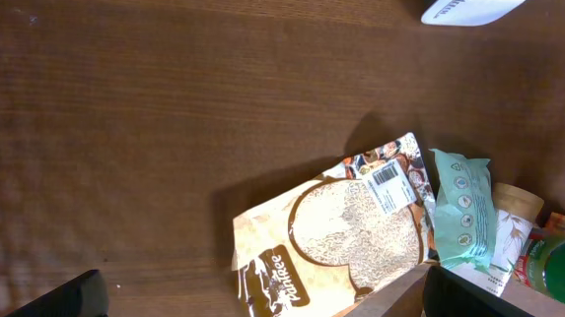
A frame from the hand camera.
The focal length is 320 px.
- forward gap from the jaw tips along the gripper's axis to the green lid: 159 mm.
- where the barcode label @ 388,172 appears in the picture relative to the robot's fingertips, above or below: Above.
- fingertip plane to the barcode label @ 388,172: 228 mm.
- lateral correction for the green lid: Right by 281 mm.
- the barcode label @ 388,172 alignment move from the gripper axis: Right by 125 mm, down by 74 mm.
